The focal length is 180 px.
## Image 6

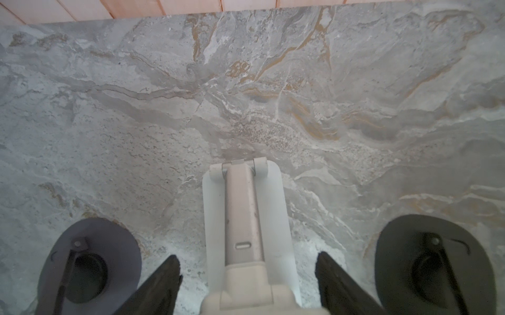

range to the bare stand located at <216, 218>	15 centimetres
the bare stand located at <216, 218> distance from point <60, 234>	14 centimetres
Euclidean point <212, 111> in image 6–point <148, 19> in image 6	14 centimetres
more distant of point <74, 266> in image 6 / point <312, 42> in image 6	point <312, 42> in image 6
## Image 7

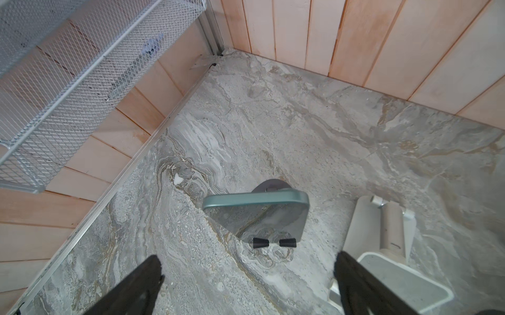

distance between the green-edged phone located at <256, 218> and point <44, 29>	35 centimetres
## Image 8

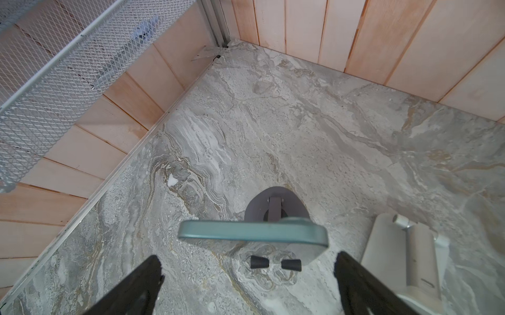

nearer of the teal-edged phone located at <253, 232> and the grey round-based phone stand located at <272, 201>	the teal-edged phone
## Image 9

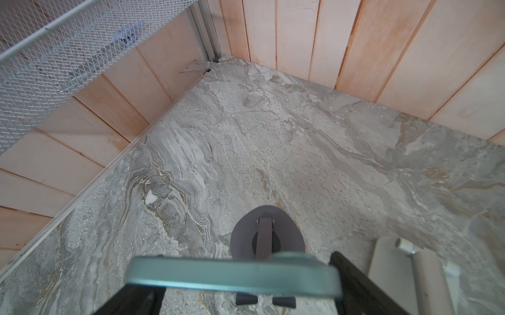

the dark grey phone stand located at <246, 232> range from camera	22 centimetres
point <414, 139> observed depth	23 centimetres
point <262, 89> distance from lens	33 centimetres
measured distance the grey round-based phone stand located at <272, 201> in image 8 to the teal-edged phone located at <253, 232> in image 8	16 centimetres
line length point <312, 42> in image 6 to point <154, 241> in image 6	23 centimetres
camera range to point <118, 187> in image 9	28 centimetres
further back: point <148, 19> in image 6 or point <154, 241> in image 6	point <148, 19> in image 6
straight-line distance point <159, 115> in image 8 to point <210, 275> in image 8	35 centimetres
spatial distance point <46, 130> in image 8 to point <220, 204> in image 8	21 centimetres
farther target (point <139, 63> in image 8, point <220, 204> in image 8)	point <139, 63> in image 8
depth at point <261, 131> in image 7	33 centimetres
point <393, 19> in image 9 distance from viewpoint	21 centimetres
